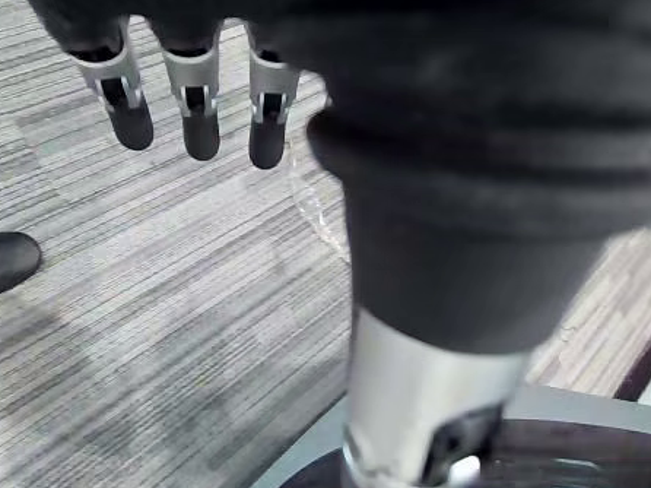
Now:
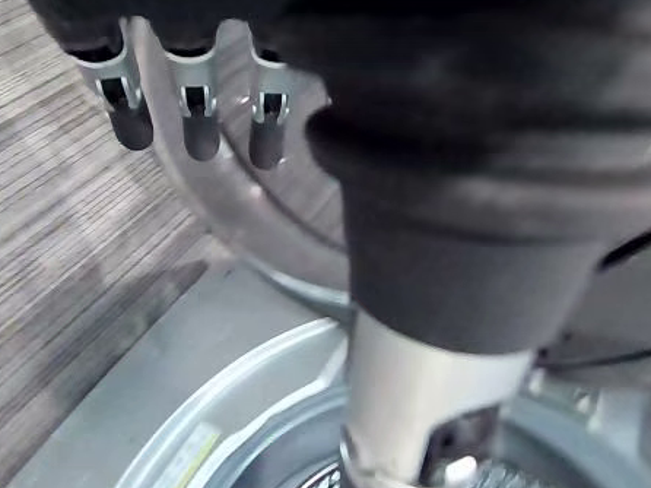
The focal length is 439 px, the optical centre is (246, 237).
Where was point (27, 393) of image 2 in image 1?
[237, 442]
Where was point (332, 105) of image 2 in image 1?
on the gripper
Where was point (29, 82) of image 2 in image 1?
[270, 194]
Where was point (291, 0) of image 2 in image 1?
on the gripper
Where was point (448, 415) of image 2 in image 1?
on the gripper
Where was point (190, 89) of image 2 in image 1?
on the gripper
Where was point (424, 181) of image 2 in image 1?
on the gripper
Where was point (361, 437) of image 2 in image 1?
on the gripper
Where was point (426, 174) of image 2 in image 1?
on the gripper
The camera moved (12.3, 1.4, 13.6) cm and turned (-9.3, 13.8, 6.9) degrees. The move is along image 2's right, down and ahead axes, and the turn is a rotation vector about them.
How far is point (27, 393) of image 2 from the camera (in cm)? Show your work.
Same point in image 1: (237, 442)
Lens distortion: small
Corrected for the turn = (237, 442) rotated by (9.3, -13.8, -6.9) degrees = (153, 371)
Disparity in x = 153 - 27 = 126 px
Pixels from centre = 153 - 246 = -93 px
Depth = (focal length · move right - pixels from centre · move ahead) / disparity = (439 · 12.3 - (-93) · 13.6) / 126 = (5399.7 - (-1264.8)) / 126 = 6664.5 / 126 = 52.9 cm
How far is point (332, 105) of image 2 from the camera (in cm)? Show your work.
Same point in image 1: it moves with the camera, so can't triangulate
Depth by eye ≈ 5.5 cm
